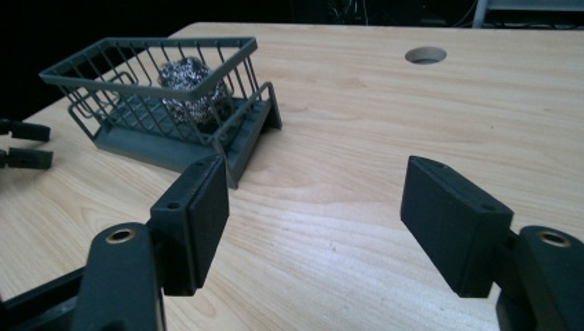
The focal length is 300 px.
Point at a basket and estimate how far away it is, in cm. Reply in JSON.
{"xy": [124, 112], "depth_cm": 37.5}
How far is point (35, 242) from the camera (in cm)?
28.4
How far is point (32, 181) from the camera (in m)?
0.359
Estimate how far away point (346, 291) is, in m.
0.194
